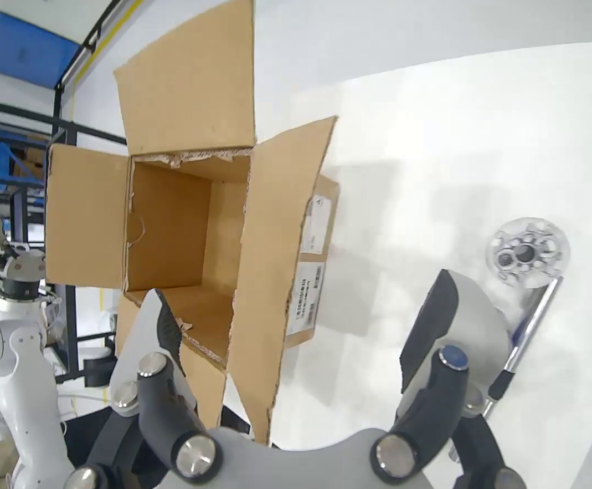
Relative to the camera, pixel x=580, y=459 sits at a depth of 8.2 inches.
Out of pixel x=137, y=307 and pixel x=206, y=101, closest to the camera is pixel x=206, y=101.
Measured in 3D, the distance from pixel x=299, y=436 to pixel x=453, y=87 is 21.4 inches.
Measured from the camera, pixel x=402, y=180 is 13.1 inches away.
The camera sees pixel x=299, y=436 at a depth of 16.8 inches.
In camera coordinates, pixel x=289, y=41 has a depth of 49.9 inches.
